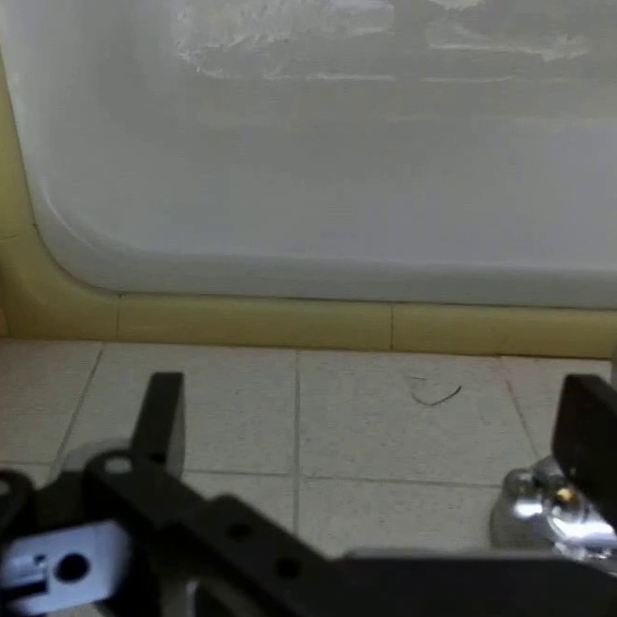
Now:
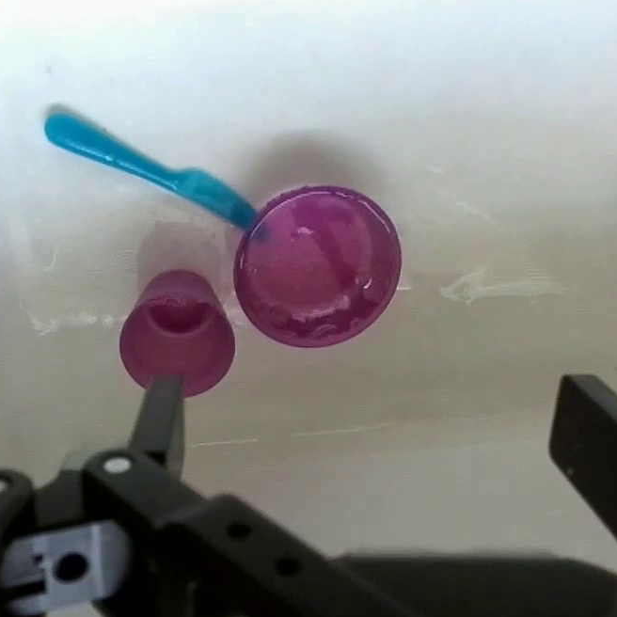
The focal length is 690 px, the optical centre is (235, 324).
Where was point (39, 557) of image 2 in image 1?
on the gripper
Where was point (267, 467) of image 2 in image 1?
[431, 118]
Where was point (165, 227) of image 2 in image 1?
out of view
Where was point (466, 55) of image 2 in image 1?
out of view
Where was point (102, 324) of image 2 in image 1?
out of view
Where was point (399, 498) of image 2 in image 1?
[603, 165]
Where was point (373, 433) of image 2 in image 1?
[577, 91]
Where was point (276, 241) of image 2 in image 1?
out of view
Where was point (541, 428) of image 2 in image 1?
out of view
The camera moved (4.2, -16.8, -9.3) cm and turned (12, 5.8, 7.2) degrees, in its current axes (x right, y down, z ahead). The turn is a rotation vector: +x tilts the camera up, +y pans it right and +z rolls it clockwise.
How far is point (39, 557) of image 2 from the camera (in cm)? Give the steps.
In image 1: it moves with the camera, so can't triangulate
Estimated depth: about 11.2 cm
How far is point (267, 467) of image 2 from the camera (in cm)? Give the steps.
In image 1: (431, 118)
Lens distortion: small
Without the rotation = (431, 118) rotated by (-12, -5.8, -7.2) degrees = (334, 254)
Shift in y = 254 - 467 = -213 px
Pixels from centre = 254 - 324 = -70 px
Depth = (focal length * move down - pixels from centre * move ahead) / shift = (690 * (-16.8) - (-70) * (-9.3)) / (-213) = (-11592 - 651) / (-213) = -12243 / (-213) = 57.5 cm
